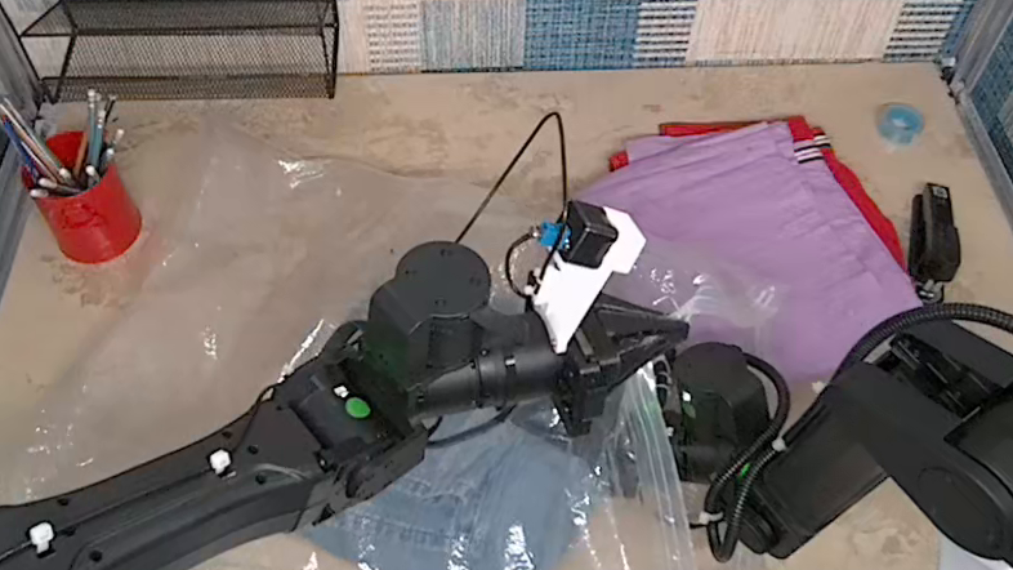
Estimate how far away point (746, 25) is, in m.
1.22
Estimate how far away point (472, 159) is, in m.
1.16
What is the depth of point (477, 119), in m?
1.20
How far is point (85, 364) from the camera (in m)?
0.98
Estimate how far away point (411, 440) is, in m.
0.58
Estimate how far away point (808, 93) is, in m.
1.22
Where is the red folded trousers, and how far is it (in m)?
(804, 136), 1.100 m
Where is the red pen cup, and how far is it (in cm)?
(93, 219), 101.5 cm
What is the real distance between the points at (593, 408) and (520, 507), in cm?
25.7
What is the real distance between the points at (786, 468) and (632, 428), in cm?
11.5
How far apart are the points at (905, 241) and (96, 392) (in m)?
0.86
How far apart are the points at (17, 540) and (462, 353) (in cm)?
25.2
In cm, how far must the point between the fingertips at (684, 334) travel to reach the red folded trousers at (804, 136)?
50.5
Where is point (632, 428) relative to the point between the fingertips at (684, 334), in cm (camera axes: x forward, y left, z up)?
1.9, 3.3, -7.0
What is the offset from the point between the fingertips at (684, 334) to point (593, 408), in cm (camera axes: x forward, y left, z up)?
-5.6, 7.1, -3.8
